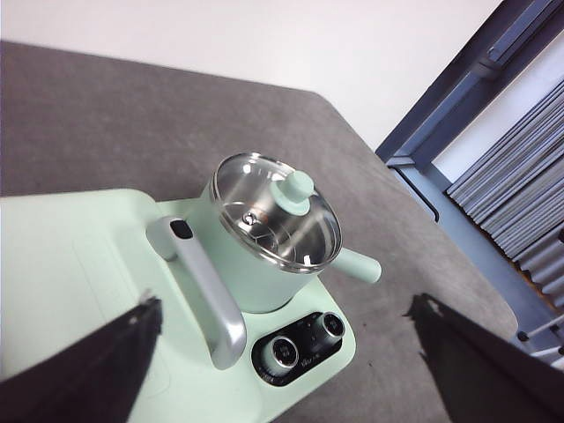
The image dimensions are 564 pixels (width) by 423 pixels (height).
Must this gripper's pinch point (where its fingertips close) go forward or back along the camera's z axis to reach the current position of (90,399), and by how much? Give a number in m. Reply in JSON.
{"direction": "back", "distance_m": 0.036}

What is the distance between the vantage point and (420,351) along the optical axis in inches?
24.88

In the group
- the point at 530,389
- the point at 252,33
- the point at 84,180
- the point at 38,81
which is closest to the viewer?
the point at 530,389

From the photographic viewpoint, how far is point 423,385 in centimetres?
58.3

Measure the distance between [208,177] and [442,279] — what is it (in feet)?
1.696

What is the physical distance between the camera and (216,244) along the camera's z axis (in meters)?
0.384

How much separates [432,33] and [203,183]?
1.014 meters

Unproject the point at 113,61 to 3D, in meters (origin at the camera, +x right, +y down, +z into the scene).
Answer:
(-0.303, -0.260, 0.694)

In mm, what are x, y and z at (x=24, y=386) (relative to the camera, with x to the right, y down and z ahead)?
(-51, 33, 77)

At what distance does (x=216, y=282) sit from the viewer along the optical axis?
1.095ft

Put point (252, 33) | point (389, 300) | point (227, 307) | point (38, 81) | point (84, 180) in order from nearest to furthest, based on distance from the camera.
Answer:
point (227, 307)
point (84, 180)
point (38, 81)
point (389, 300)
point (252, 33)

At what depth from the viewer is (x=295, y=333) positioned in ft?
1.424

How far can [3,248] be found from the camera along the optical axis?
299mm

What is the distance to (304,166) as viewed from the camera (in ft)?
2.693

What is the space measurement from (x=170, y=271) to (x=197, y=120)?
422 millimetres

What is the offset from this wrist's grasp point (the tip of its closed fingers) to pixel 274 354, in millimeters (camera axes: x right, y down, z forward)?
(-14, 107, 259)

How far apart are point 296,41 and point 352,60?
249 millimetres

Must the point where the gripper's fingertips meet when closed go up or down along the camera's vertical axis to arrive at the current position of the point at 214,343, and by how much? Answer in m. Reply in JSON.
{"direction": "down", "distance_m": 0.077}

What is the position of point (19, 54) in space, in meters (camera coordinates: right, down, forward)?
(-0.388, -0.228, 0.578)

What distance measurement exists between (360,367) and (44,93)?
57.1 centimetres

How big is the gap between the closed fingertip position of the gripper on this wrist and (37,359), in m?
0.228

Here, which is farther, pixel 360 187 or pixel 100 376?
pixel 360 187

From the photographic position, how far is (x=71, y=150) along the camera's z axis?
512 mm

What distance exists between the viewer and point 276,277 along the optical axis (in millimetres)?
381

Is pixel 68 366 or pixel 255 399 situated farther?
pixel 255 399

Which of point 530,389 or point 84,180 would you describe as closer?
point 530,389

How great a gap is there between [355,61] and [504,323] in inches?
30.54
